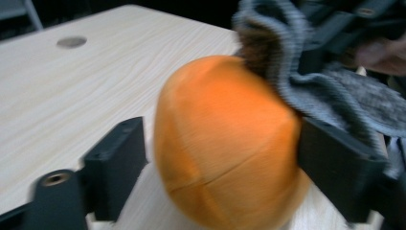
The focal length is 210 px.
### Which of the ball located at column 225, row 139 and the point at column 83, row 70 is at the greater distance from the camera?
The point at column 83, row 70 is farther.

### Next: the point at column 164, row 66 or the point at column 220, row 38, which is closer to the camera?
The point at column 164, row 66, by the look of it.

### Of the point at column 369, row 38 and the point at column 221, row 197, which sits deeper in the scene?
It's the point at column 369, row 38.

